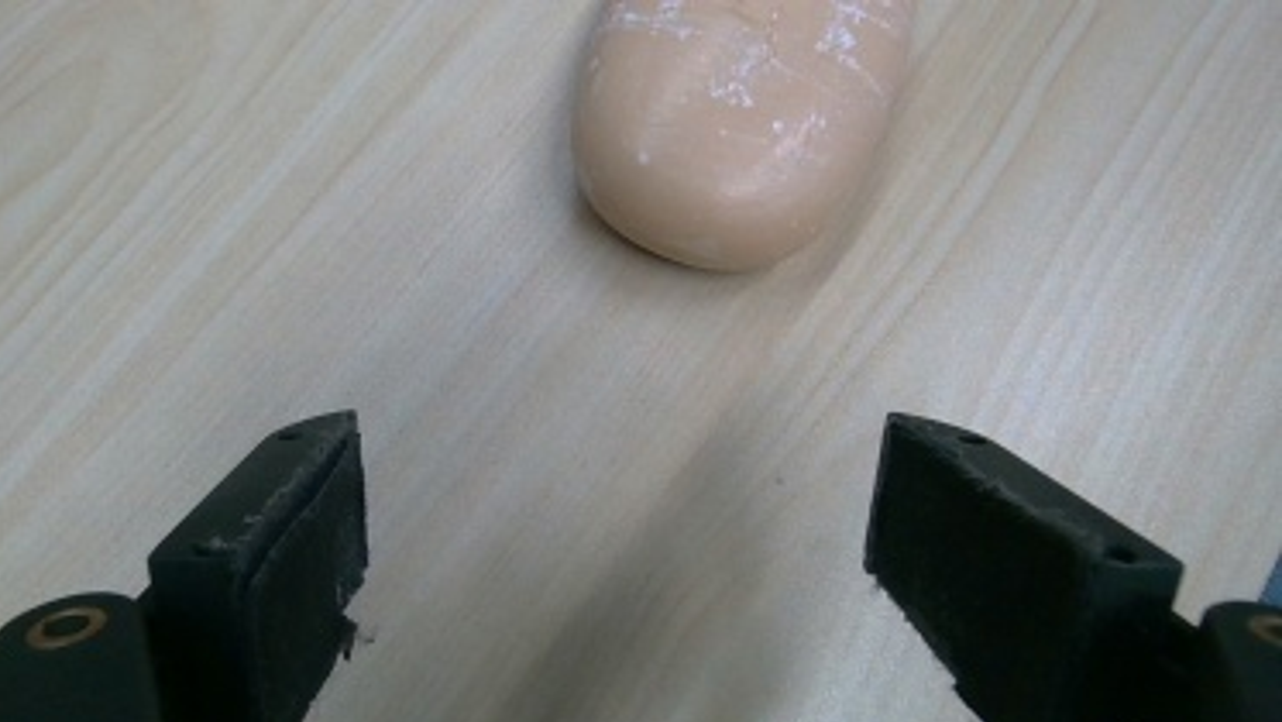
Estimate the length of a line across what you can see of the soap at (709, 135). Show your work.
Physical span ≈ 5.7 cm
Edges: (572, 135), (881, 135)
Span in pixels = 881 - 572 = 309 px
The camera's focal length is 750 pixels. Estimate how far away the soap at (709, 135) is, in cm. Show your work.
Distance = focal length * physical span / span in pixels = 750 * 5.7 / 309 = 13.8 cm
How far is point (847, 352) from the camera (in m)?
0.147
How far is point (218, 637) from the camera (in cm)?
6.7
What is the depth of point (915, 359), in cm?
14.6
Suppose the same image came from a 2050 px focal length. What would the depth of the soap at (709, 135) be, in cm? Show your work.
Distance = focal length * physical span / span in pixels = 2050 * 5.7 / 309 = 37.8 cm
